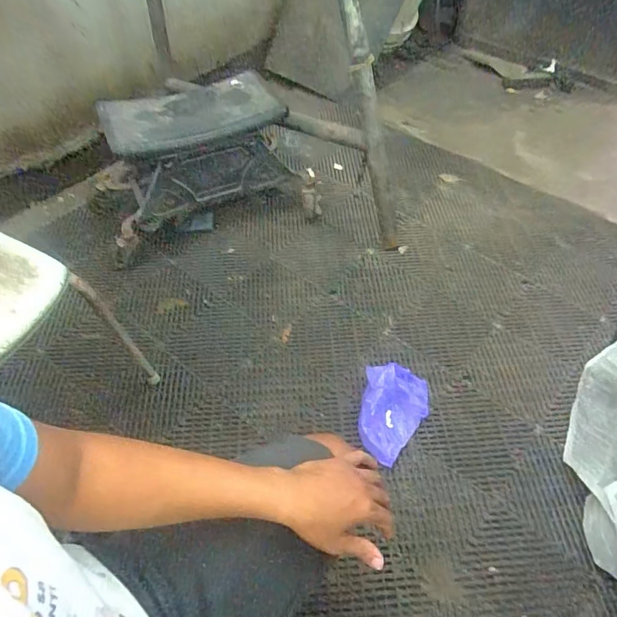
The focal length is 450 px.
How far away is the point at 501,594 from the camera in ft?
2.614

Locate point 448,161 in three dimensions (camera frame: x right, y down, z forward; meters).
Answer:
(0.495, -0.518, 1.610)

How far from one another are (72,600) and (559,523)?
0.887m

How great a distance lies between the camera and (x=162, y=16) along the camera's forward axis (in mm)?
1722

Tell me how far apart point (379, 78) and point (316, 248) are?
128.2 centimetres

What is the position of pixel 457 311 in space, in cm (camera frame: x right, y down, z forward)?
(38.9, 0.9, 118.7)

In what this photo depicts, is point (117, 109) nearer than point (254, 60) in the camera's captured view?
Yes

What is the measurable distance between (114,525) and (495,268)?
1.153 metres

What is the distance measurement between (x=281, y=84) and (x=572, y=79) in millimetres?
1227

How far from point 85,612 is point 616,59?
96.19 inches

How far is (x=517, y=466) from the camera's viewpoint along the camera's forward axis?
3.082 feet

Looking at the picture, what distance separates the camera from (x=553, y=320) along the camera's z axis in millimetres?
1170

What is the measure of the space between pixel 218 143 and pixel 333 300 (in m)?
0.496

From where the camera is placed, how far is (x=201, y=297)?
1.215 m

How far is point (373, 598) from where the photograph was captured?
789mm

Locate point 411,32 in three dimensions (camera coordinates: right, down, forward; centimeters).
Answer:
(45.8, -122.2, 203.8)

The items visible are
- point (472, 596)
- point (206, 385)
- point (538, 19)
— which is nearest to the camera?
point (472, 596)

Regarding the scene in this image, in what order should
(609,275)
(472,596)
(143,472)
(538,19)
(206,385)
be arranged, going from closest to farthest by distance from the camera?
(143,472), (472,596), (206,385), (609,275), (538,19)

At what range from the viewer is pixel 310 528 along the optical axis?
49.9 centimetres

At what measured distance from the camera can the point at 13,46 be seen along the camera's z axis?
1.455 m

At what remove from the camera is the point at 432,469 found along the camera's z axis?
937mm

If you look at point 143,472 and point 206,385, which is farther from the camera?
point 206,385

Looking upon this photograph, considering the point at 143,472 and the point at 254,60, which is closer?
the point at 143,472
